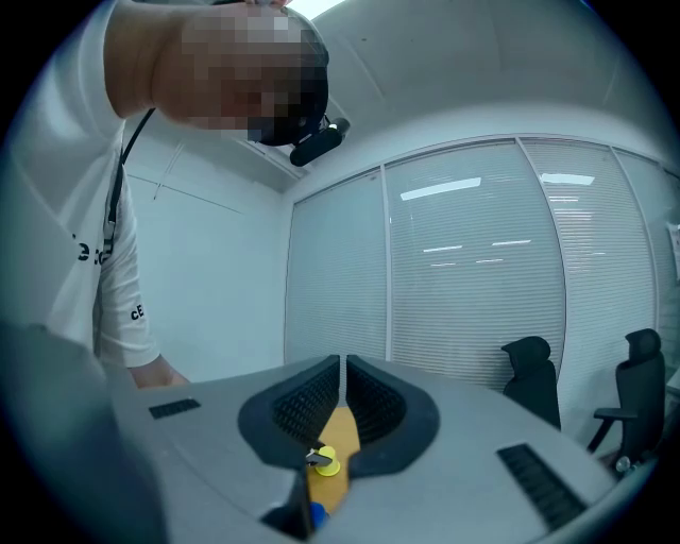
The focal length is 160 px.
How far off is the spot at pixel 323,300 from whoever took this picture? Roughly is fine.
1.3 m

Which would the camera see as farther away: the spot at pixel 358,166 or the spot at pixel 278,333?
The spot at pixel 278,333

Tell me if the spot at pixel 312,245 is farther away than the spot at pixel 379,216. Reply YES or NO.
YES

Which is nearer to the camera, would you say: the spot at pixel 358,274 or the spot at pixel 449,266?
The spot at pixel 449,266

